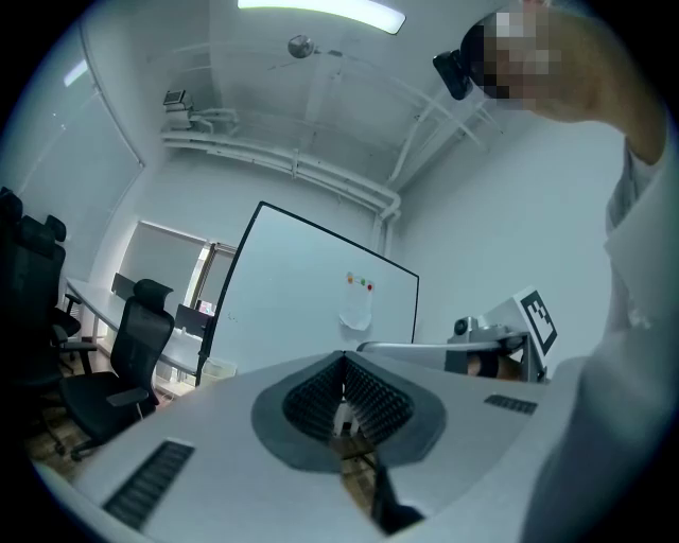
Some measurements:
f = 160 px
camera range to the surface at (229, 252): 5.1 ft
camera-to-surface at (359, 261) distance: 2.9 ft
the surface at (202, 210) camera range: 4.7 ft
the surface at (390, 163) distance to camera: 6.6 ft
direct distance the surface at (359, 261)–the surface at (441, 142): 5.8 ft
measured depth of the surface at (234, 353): 1.7 ft
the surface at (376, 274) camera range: 3.0 ft
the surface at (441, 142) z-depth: 4.3 ft
